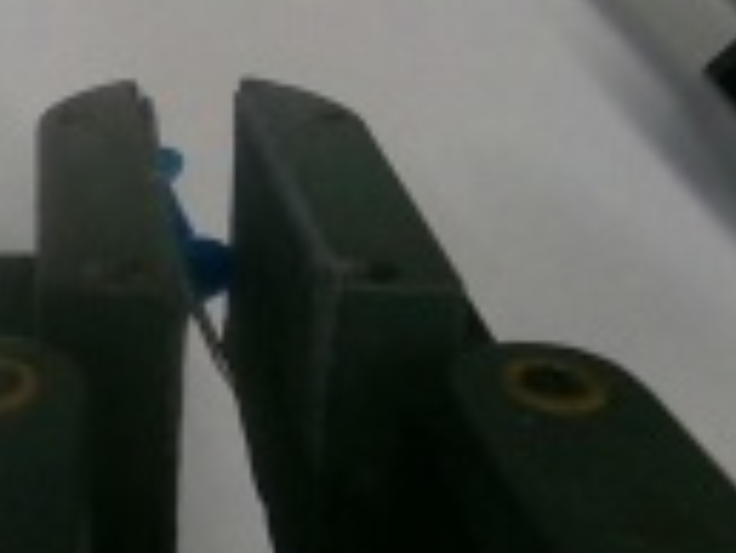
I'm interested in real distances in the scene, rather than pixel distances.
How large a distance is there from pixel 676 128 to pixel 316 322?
9.6 centimetres

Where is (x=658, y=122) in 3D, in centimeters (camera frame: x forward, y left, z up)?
(16.3, -3.4, 1.9)

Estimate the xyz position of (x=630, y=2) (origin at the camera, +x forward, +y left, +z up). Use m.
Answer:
(0.166, -0.032, 0.035)

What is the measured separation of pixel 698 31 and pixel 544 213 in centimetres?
3.1

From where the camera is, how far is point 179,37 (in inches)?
6.14

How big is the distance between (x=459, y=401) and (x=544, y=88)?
0.310 ft

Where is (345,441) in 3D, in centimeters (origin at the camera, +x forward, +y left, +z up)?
(7.9, 0.2, -1.0)

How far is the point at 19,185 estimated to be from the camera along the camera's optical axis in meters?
0.149

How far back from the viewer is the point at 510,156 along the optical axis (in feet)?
0.523

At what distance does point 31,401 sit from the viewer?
0.069m

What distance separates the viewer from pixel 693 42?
166 millimetres

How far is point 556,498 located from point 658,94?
4.18 inches

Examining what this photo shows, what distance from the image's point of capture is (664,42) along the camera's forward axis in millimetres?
165

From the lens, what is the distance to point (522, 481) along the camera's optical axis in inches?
2.67

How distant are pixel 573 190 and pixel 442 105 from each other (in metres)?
0.019

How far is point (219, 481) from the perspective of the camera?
143 mm

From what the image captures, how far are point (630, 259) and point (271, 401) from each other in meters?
0.078

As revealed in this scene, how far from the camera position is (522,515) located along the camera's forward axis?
6.6cm
